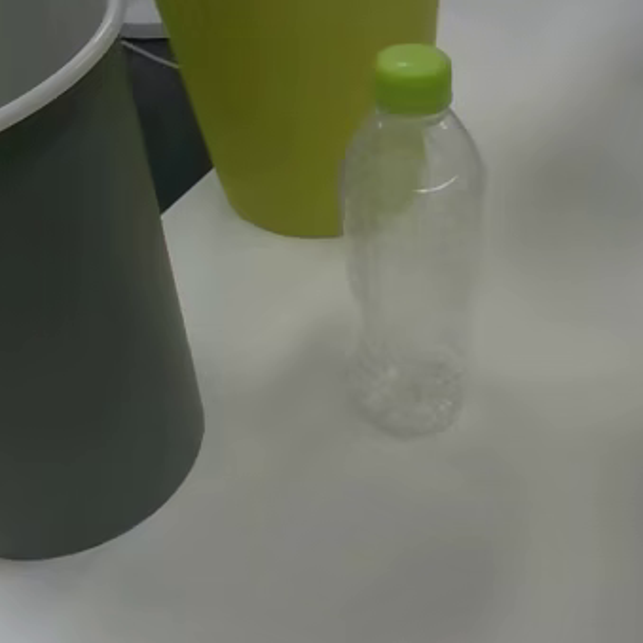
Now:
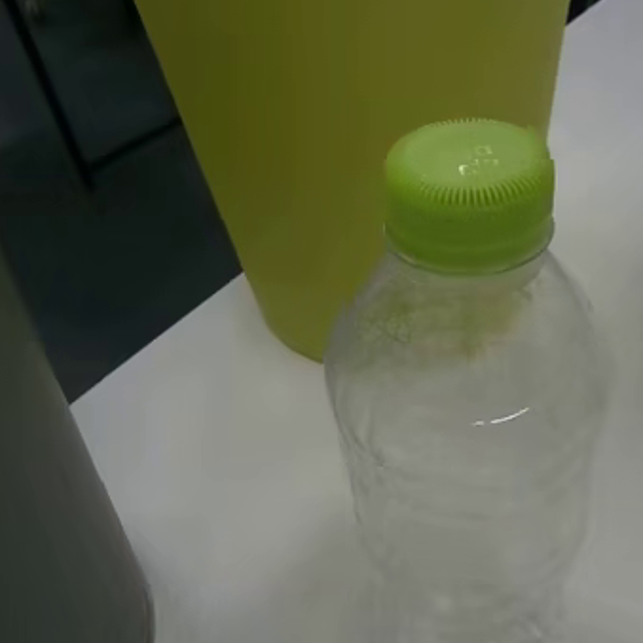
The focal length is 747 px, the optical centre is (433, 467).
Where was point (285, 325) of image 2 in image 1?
[252, 205]
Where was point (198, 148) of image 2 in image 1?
[187, 71]
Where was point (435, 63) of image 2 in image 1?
[360, 9]
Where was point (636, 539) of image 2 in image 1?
[510, 325]
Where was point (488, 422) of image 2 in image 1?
[425, 194]
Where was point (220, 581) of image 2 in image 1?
[239, 371]
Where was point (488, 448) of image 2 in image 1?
[426, 209]
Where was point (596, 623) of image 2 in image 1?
[489, 372]
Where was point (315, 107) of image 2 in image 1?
[282, 39]
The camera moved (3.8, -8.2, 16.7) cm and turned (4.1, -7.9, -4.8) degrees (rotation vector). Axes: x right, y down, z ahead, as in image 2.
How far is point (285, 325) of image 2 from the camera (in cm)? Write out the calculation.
Match in image 1: (252, 205)
Lens distortion: small
Corrected for the turn = (252, 205) rotated by (-4.1, 7.9, 4.8) degrees = (380, 259)
Shift in x = 380 - 285 = 95 px
Pixels from centre = 380 - 433 = -53 px
Depth = (focal length * move right - pixels from centre * move ahead) / shift = (747 * 3.8 - (-53) * 16.7) / 95 = (2838.6 - (-885.1)) / 95 = 3723.7 / 95 = 39.2 cm
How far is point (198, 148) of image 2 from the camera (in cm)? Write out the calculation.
Match in image 1: (187, 71)
Lens distortion: small
Corrected for the turn = (187, 71) rotated by (-4.1, 7.9, 4.8) degrees = (332, 134)
Shift in x = 332 - 198 = 134 px
Pixels from centre = 332 - 433 = -101 px
Depth = (focal length * move right - pixels from centre * move ahead) / shift = (747 * 3.8 - (-101) * 16.7) / 134 = (2838.6 - (-1686.7)) / 134 = 4525.3 / 134 = 33.8 cm
